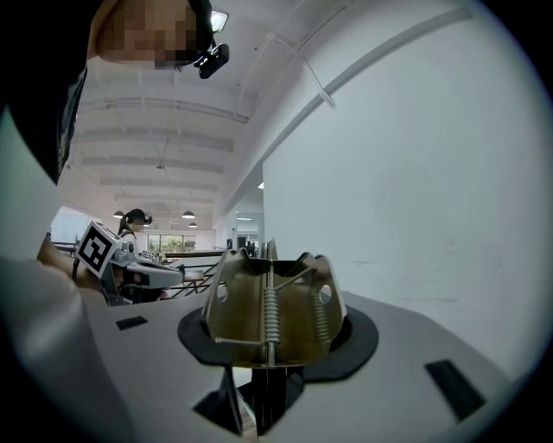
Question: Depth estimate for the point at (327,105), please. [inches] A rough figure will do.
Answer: approximately 27 inches

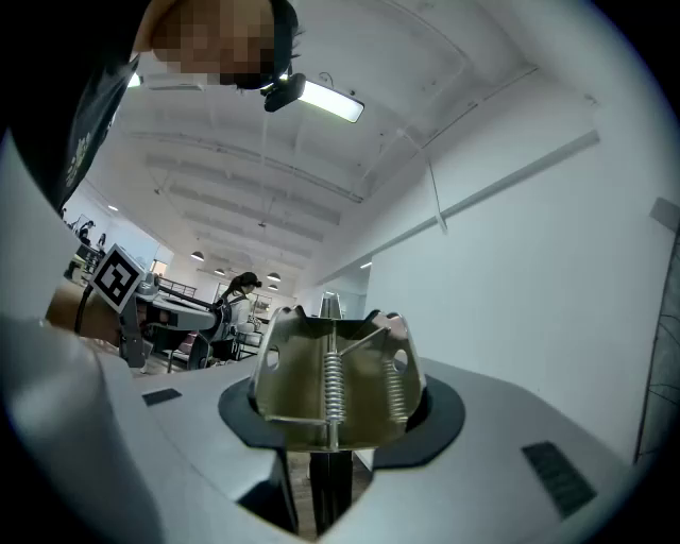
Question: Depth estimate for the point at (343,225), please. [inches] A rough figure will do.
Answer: approximately 137 inches

